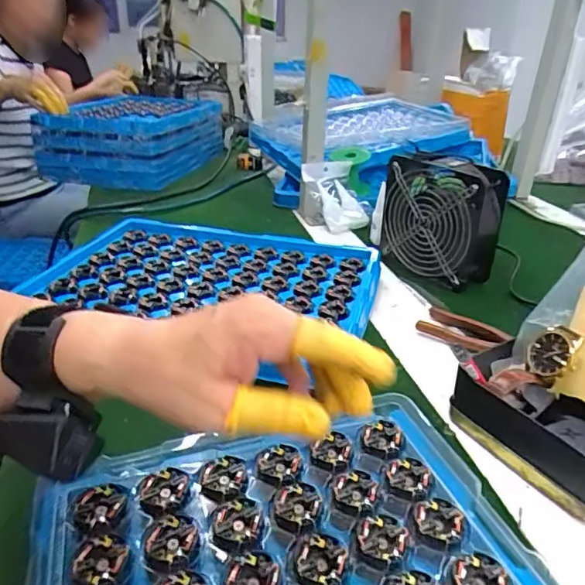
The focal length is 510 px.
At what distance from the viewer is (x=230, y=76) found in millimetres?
1311

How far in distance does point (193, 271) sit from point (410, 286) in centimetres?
27.4

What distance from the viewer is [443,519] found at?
1.046 ft

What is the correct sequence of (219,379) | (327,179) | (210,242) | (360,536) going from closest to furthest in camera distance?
(219,379) → (360,536) → (210,242) → (327,179)

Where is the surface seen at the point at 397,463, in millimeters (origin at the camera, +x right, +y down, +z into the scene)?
(73, 119, 354)

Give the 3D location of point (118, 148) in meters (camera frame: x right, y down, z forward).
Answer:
(-0.328, -0.272, 0.960)

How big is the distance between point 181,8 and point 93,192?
0.590 m

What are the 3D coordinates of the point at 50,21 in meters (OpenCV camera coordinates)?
(-0.637, -0.714, 1.339)

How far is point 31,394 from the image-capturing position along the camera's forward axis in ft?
0.936

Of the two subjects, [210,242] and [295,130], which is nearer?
[210,242]

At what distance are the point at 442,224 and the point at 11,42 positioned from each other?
1225 millimetres

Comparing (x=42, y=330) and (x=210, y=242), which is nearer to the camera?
(x=42, y=330)

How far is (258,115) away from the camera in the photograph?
3.644ft

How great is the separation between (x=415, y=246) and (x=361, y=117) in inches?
19.99

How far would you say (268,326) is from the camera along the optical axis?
0.798ft

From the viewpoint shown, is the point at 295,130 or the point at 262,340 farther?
the point at 295,130

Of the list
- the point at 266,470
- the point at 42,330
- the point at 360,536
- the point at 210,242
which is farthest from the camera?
the point at 210,242

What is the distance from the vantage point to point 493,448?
1.316 feet

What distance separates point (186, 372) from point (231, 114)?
1180 mm

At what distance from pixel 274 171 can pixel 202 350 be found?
94.1 cm

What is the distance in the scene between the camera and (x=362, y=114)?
1.085 m

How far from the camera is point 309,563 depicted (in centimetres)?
28.7

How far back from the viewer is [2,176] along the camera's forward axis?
136.5cm
